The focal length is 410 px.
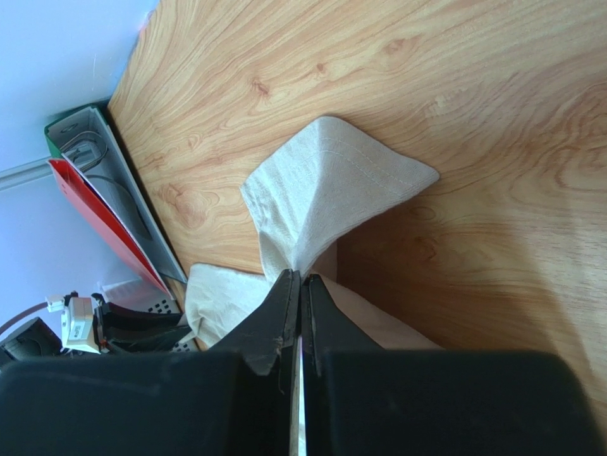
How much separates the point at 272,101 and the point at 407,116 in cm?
9.4

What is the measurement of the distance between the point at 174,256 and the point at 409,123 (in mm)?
521

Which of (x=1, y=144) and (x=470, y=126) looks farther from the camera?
(x=1, y=144)

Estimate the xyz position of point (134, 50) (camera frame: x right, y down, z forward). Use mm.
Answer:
(-156, -164, 376)

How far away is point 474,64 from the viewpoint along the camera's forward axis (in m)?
0.126

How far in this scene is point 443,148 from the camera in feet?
0.488

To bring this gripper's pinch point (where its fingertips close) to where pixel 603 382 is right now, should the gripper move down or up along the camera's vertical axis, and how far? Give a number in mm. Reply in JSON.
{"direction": "down", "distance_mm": 36}

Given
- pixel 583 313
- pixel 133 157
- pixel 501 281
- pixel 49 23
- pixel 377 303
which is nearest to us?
pixel 583 313

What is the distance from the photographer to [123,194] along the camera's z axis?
0.710m

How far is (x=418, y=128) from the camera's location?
0.506 feet

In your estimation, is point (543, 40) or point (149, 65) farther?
point (149, 65)

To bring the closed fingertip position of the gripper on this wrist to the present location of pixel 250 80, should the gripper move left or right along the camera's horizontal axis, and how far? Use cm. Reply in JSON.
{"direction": "left", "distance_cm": 3.0}

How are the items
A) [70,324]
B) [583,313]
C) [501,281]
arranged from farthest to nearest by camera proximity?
[70,324], [501,281], [583,313]

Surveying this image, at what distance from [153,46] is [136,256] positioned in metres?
0.324

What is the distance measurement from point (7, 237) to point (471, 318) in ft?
3.015

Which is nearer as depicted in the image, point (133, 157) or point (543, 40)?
point (543, 40)

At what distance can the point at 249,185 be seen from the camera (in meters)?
0.272

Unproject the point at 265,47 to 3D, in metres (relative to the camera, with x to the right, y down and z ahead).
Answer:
(-0.019, -0.093, 0.209)

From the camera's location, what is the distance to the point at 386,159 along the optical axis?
0.554ft

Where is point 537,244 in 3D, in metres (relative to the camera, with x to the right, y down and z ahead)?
(0.078, 0.005, 0.135)

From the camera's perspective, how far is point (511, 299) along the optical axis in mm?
153

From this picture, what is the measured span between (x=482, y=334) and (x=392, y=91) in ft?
0.353

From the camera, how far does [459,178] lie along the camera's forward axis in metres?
0.149

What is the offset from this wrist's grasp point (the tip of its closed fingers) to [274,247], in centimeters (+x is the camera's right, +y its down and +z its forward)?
(-1.8, -0.4, 11.9)

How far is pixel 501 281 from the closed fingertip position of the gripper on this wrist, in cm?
7.5

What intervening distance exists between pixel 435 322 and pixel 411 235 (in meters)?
0.046

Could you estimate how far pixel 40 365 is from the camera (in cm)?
3.4
